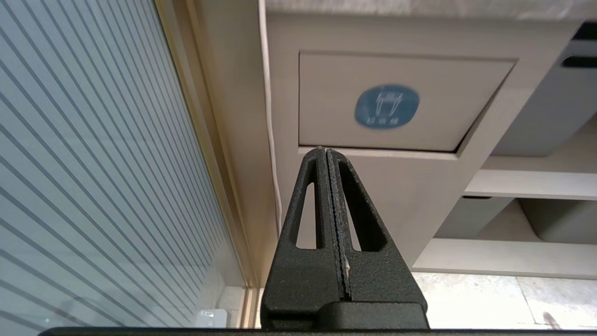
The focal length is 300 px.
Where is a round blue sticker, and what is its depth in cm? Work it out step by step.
Position in the image: (388, 101)
Edge pixels: (356, 106), (417, 106)
Apparent size = 417 − 356 = 61 px
Actual size ≈ 9.6 cm
Distance = focal length × actual size ÷ apparent size = 300 × 9.6 ÷ 61 = 47.2 cm
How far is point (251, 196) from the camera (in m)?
0.553
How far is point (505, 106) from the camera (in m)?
0.448
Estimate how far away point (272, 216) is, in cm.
64.5
